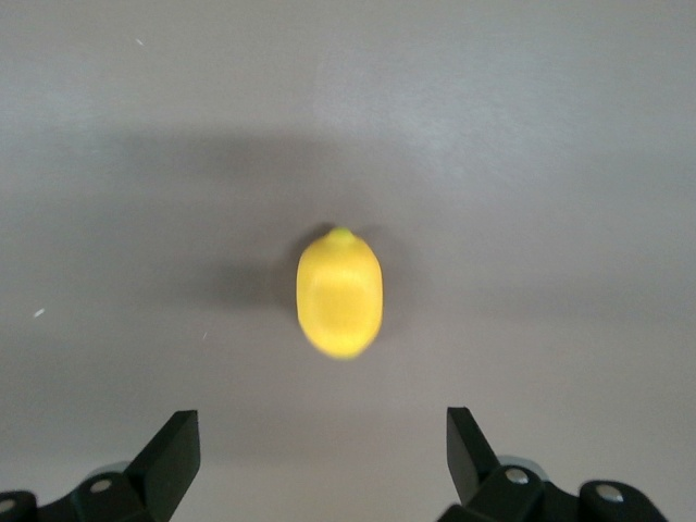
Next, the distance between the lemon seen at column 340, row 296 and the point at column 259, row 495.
23.6 cm.

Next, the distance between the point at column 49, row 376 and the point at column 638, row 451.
50.8 cm.

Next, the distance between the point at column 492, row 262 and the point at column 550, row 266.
4.5 cm.

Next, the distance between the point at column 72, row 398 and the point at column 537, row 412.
39.4 cm.

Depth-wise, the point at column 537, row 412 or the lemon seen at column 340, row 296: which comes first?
The lemon seen at column 340, row 296.

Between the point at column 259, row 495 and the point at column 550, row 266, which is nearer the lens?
The point at column 550, row 266.

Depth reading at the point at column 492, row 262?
31.8 cm.

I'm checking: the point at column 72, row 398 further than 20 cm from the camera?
Yes.

